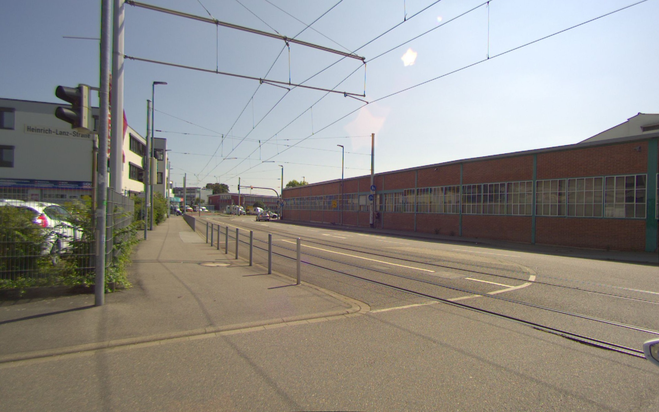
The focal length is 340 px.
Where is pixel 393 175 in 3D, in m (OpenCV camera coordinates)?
(5.71, -2.93, 31.40)

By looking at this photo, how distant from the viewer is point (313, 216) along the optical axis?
1950 inches

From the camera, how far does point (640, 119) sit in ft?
92.3

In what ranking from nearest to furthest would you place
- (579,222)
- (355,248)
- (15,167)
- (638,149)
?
(355,248) → (638,149) → (579,222) → (15,167)

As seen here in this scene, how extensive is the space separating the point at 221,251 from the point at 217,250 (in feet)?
0.90

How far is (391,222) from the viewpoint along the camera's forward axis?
31.5m

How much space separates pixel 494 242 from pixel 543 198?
144 inches

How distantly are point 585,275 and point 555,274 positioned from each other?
761 mm

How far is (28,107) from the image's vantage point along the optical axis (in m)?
32.6

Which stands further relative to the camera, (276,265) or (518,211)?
(518,211)

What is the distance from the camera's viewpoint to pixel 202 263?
28.0ft

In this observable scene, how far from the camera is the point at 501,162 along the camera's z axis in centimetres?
2130

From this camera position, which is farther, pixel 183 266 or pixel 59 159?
pixel 59 159

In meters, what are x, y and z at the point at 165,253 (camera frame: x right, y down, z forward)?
(-4.87, 1.27, 9.89)

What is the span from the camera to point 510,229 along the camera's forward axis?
68.3ft

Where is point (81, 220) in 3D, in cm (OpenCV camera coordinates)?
(-433, 21, 584)

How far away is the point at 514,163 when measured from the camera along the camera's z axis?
20.7 m

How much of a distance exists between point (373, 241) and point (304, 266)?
825cm

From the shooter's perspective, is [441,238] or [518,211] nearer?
[518,211]

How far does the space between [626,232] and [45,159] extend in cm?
4562

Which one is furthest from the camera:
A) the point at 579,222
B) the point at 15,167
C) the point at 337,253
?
the point at 15,167

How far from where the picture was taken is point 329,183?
4443 centimetres

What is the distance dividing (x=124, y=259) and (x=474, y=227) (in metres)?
21.0
